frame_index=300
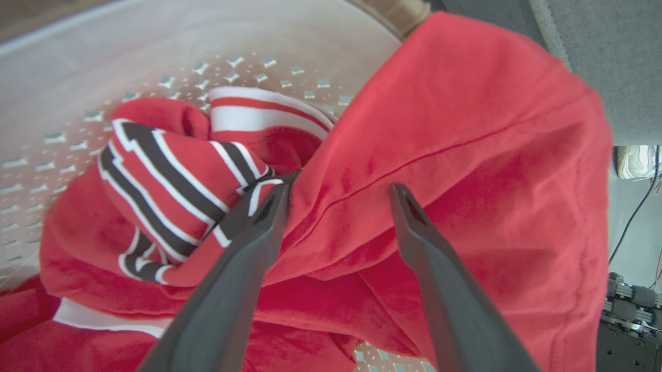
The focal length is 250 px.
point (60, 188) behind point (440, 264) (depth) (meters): 0.03
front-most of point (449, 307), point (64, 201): point (449, 307)
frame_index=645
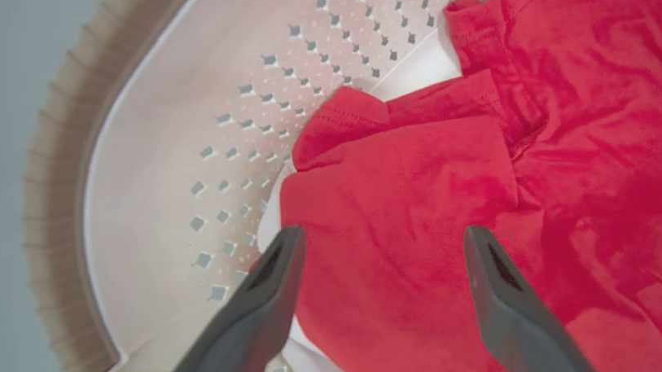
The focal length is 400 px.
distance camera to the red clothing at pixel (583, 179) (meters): 0.19
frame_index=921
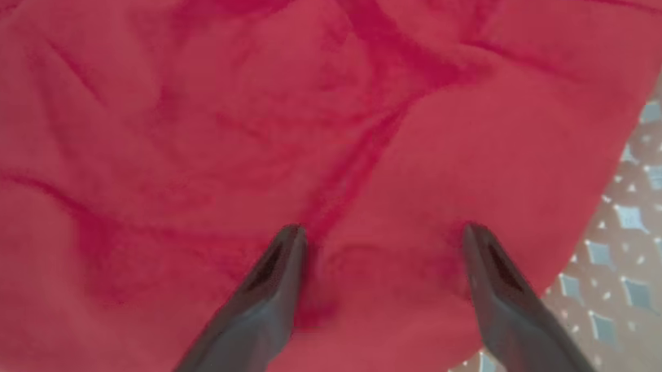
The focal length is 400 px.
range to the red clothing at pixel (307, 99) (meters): 0.12
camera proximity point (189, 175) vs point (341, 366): point (341, 366)
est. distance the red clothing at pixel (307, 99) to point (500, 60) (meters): 0.06
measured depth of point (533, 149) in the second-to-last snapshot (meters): 0.19
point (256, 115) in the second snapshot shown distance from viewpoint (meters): 0.16
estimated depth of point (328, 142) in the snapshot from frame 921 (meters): 0.12
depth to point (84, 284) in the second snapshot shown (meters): 0.10
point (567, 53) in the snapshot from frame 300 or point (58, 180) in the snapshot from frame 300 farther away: point (567, 53) in the snapshot from frame 300
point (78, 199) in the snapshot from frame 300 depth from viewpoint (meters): 0.11
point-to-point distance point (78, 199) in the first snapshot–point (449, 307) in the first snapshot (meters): 0.15
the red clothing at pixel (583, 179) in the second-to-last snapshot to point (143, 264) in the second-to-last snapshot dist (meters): 0.20
